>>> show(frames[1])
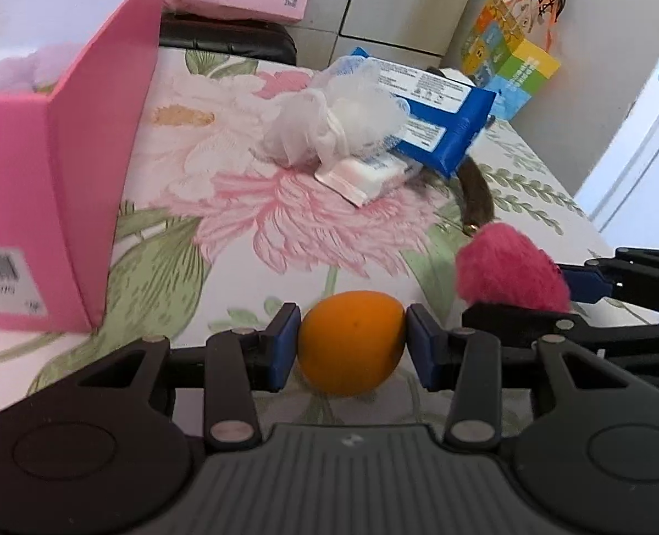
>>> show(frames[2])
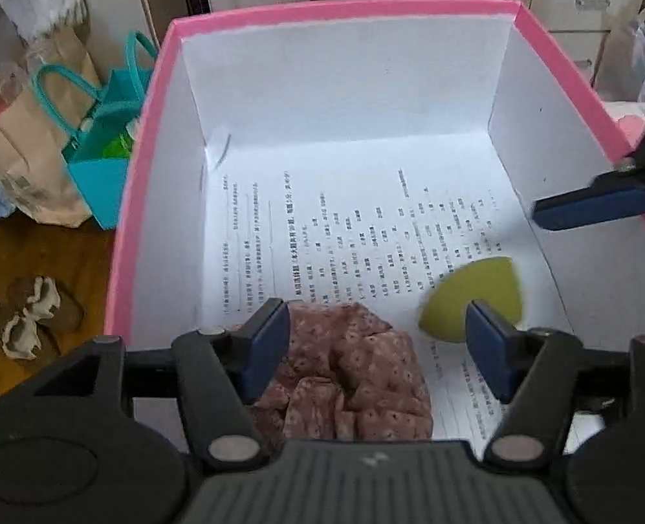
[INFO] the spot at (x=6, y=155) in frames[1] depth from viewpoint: 7.8 cm
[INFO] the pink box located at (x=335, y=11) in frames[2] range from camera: 23.6 cm
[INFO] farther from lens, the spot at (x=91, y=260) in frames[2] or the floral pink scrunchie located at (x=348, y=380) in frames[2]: The spot at (x=91, y=260) in frames[2]
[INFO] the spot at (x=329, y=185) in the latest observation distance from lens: 30.2 cm
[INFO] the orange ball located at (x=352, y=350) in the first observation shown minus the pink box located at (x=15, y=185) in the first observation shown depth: 5.3 cm
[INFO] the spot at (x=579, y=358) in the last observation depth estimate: 8.9 cm
